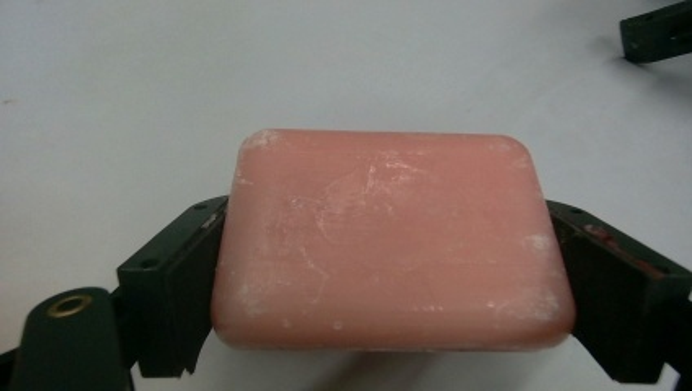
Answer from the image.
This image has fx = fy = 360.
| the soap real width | 48 mm |
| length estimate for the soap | 72 mm |
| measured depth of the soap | 72 mm |
